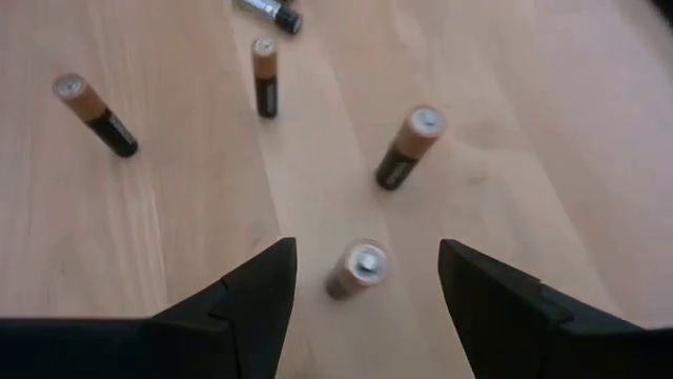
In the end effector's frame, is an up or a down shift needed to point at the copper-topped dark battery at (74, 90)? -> up
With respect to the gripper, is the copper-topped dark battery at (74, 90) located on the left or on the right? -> left
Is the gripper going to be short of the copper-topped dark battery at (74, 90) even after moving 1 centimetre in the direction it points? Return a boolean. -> true
